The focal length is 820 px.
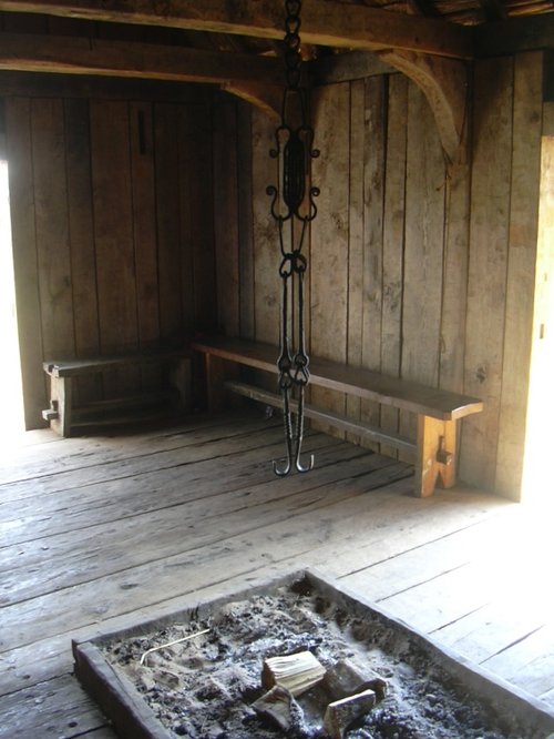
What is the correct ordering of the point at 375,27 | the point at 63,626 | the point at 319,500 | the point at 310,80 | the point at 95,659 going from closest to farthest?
the point at 95,659 → the point at 63,626 → the point at 375,27 → the point at 319,500 → the point at 310,80

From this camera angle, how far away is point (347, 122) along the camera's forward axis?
474 cm

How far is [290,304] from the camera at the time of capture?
5402mm

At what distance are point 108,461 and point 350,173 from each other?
7.24ft

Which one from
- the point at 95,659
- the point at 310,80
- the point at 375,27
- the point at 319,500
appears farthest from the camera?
the point at 310,80

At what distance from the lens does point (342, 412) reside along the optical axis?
16.8 feet

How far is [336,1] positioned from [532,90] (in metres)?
1.04

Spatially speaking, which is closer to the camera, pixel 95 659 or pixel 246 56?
pixel 95 659

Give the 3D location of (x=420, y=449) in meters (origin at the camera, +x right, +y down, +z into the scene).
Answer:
(0.74, 0.41, 4.20)

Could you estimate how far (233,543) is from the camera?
367cm

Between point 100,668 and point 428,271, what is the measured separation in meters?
2.77

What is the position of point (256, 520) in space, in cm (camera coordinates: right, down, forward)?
(-10, 72, 391)

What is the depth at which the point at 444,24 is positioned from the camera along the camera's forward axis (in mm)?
3801

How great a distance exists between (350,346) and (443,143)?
4.49 ft

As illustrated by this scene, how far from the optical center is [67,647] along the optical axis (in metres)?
2.82

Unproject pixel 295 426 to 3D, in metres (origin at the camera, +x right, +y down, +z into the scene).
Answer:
(0.12, 0.36, 5.23)

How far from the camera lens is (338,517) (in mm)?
3949

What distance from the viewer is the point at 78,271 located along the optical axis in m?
5.47

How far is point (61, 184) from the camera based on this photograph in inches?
210

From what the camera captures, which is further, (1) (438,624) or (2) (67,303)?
(2) (67,303)

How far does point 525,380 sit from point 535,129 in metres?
1.18

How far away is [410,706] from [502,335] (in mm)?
2199
